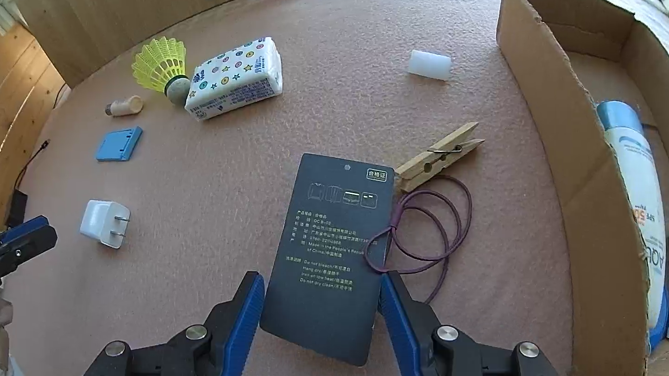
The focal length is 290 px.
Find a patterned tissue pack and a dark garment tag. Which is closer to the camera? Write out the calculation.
Patterned tissue pack: at (236, 79), depth ~ 18.6 cm
Dark garment tag: at (333, 248), depth ~ 11.7 cm
Compare the depths: 11.7 < 18.6
Closer to the camera: dark garment tag
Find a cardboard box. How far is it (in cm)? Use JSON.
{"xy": [551, 86], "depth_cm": 11.0}
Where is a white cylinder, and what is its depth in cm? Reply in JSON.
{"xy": [430, 65], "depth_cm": 16.9}
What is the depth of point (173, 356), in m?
0.062
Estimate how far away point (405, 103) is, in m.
0.174
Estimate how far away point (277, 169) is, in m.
0.179
